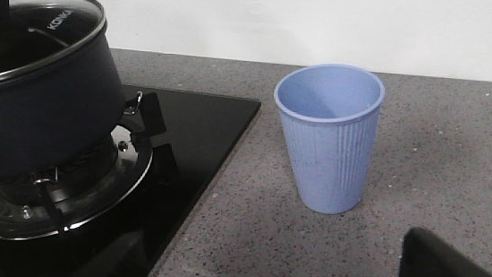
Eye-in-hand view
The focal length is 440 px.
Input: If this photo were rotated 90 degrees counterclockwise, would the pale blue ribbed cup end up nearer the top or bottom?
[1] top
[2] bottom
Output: 1
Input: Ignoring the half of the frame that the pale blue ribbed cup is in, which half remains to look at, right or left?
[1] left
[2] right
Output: 1
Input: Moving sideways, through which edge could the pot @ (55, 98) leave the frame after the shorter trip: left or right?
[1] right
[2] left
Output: 2
